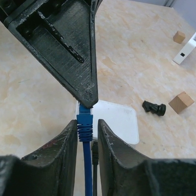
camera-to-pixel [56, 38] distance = 133 millimeters
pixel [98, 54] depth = 403 millimeters
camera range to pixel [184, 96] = 362 millimeters
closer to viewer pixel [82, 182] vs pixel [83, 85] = pixel [83, 85]
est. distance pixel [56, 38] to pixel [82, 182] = 185 millimeters
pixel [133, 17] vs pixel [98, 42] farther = pixel [133, 17]
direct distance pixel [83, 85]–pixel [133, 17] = 524 millimeters
